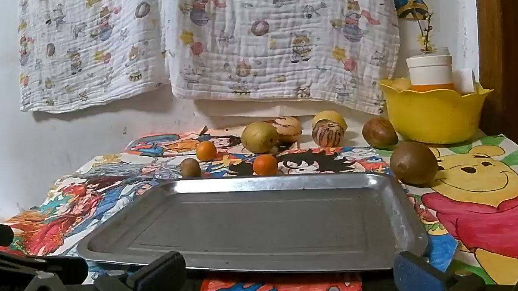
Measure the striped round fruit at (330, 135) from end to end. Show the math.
Real size ≈ 5.2 cm
Endpoints: (312, 129), (342, 139)
Size in pixels = sqrt((342 - 312)^2 + (139 - 129)^2) = 32 px
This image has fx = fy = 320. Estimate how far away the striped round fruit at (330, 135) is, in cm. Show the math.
Depth = focal length * real size / size in pixels = 320 * 5.2 / 32 = 52.0 cm
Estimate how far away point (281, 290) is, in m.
0.218
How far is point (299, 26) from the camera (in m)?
0.591
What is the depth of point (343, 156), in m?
0.506
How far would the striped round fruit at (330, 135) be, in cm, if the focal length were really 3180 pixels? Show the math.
Depth = focal length * real size / size in pixels = 3180 * 5.2 / 32 = 516.8 cm
